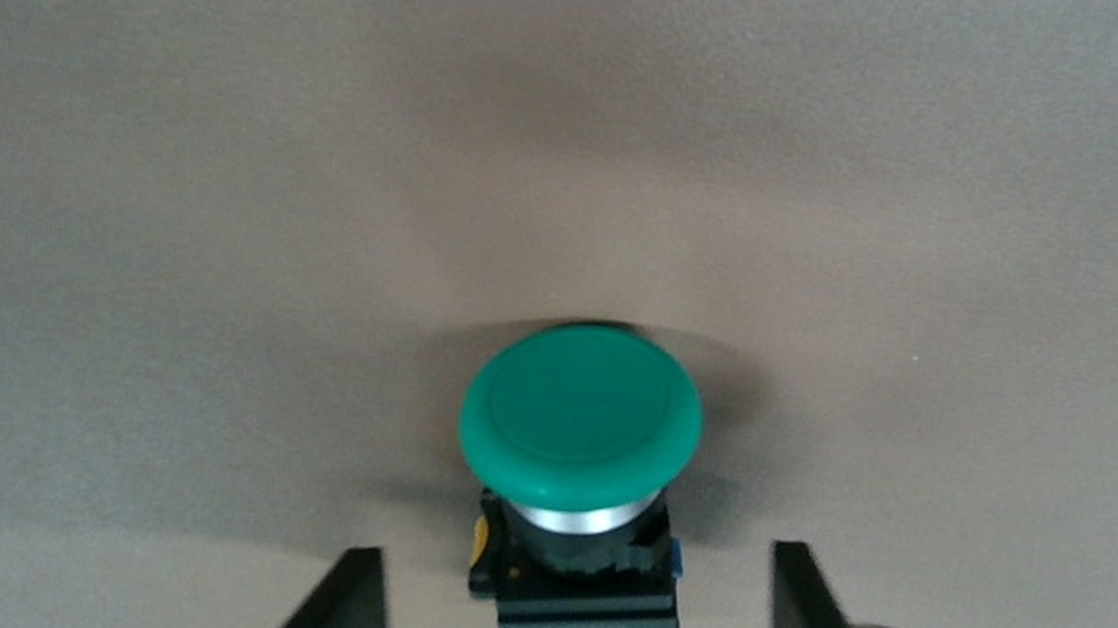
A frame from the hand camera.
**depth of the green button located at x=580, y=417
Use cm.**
12.0 centimetres

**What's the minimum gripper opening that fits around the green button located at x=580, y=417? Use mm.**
38 millimetres

